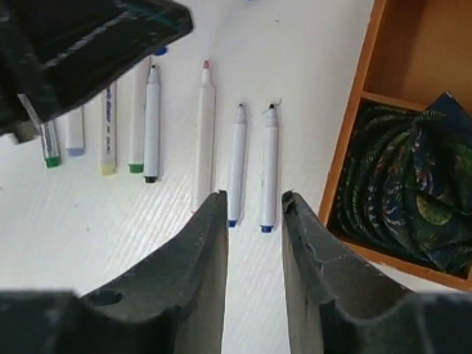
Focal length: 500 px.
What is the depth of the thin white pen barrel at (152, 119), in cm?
35.8
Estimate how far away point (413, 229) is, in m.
0.262
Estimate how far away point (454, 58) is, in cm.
31.1
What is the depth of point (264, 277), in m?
0.344
